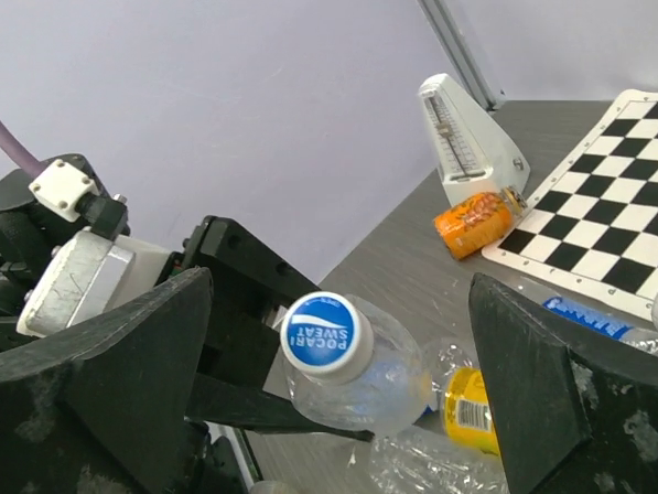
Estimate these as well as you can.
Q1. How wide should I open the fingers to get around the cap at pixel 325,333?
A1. roughly 1.3 inches

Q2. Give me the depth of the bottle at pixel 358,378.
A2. roughly 7.0 inches

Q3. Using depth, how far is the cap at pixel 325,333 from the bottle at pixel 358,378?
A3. roughly 1.1 inches

